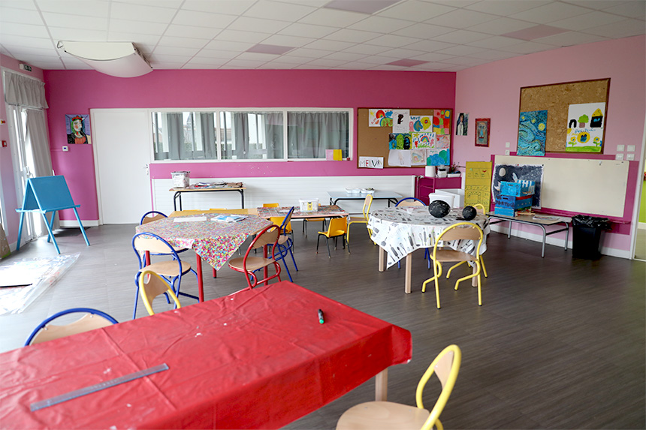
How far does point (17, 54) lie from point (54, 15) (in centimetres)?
249

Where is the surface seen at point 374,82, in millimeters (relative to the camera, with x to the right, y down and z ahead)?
(1011, -2612, 8547)

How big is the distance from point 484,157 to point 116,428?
7697 mm

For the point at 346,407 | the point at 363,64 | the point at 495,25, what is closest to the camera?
the point at 346,407

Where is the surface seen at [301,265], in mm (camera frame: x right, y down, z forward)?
(-275, 645, 5578)

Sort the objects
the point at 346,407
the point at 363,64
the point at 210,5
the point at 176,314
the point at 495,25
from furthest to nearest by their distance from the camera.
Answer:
1. the point at 363,64
2. the point at 495,25
3. the point at 210,5
4. the point at 346,407
5. the point at 176,314

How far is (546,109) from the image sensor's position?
6.68m

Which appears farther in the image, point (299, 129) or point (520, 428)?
point (299, 129)

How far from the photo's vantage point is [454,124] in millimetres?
8844

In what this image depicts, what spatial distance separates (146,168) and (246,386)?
7.59 metres

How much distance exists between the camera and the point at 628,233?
19.2ft

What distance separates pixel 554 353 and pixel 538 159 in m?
4.38

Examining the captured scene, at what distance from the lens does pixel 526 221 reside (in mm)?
6254

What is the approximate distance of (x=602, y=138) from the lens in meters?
5.97

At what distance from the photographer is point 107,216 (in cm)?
834

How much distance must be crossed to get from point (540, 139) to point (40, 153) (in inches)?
323

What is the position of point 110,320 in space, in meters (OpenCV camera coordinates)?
(-1.04, 0.52, 2.13)

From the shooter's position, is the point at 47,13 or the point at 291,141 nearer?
the point at 47,13

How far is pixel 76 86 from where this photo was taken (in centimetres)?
783

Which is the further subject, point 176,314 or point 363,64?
point 363,64

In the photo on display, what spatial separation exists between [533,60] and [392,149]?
295cm

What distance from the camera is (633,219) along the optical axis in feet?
18.9

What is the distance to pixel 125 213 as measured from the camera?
331 inches
